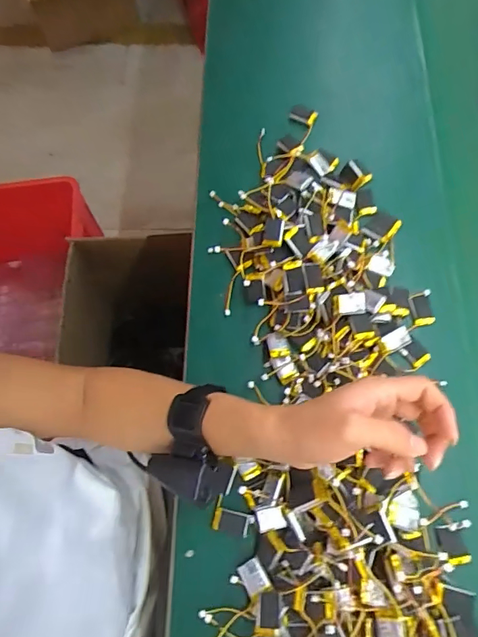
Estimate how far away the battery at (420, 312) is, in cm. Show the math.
Edge pixels: (417, 293), (425, 326)
Real size: about 3.7 cm
Size in the image = sqrt((425 - 417)^2 + (326 - 293)^2) = 34 px
Focal length: about 440 px
Distance from the camera = focal length * real size / size in the image = 440 * 3.7 / 34 = 47.9 cm
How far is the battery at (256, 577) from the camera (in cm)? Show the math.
Edge pixels: (245, 562), (262, 592)
Real size: about 3.1 cm
Size in the image = sqrt((262 - 245)^2 + (592 - 562)^2) = 34 px
Distance from the camera = focal length * real size / size in the image = 440 * 3.1 / 34 = 40.1 cm
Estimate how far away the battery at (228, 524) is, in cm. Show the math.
Edge pixels: (212, 519), (248, 527)
Real size: about 3.5 cm
Size in the image = sqrt((248 - 212)^2 + (527 - 519)^2) = 37 px
Distance from the camera = focal length * real size / size in the image = 440 * 3.5 / 37 = 41.6 cm
